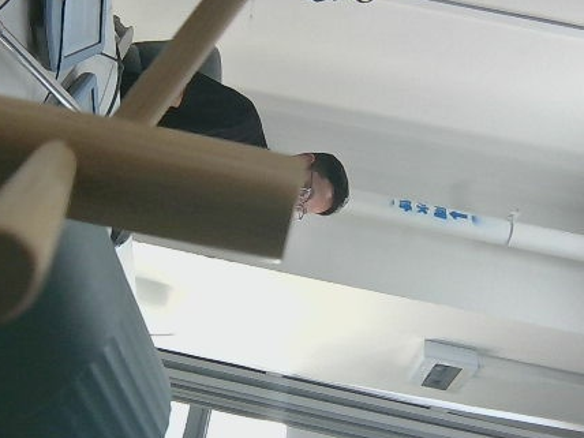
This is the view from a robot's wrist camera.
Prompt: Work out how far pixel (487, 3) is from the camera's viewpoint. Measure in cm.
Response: 235.6

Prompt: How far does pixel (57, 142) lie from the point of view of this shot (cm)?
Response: 13.3

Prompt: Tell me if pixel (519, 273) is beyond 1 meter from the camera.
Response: yep

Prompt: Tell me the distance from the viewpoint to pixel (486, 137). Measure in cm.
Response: 284.1

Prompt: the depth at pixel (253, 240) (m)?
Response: 0.136

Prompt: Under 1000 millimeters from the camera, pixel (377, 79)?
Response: nope

